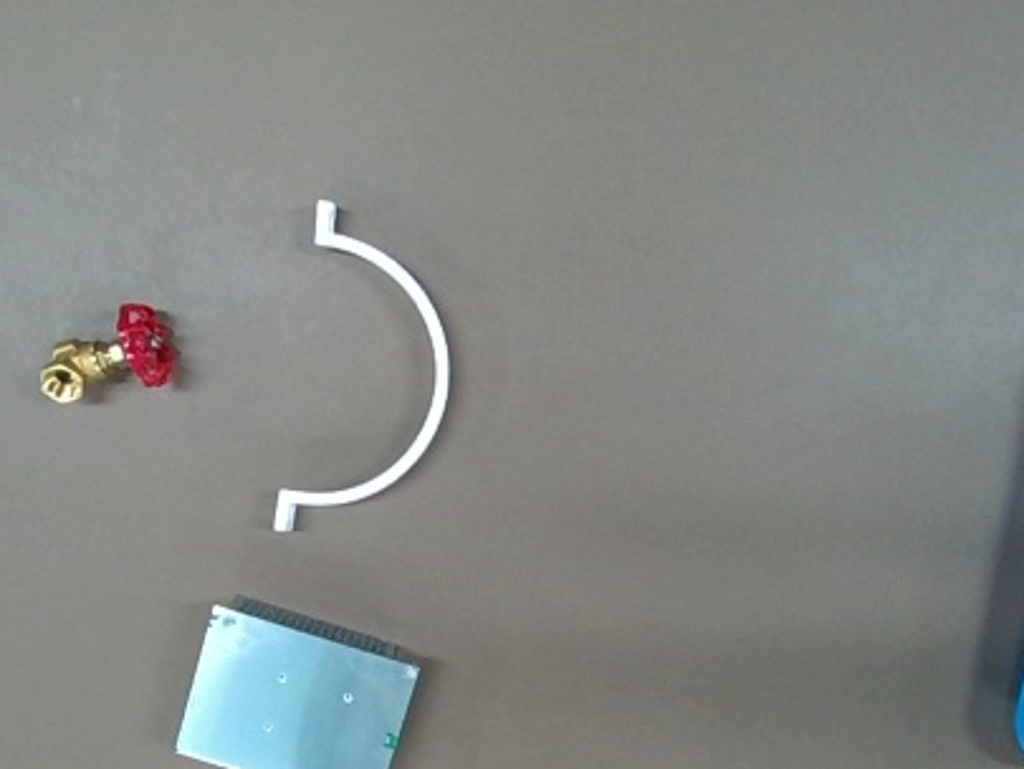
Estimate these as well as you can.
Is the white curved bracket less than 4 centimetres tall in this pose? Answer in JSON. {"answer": true}
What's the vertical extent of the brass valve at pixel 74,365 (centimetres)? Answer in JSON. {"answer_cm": 3.4}
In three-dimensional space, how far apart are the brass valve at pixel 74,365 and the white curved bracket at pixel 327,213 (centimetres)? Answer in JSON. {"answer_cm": 17.4}
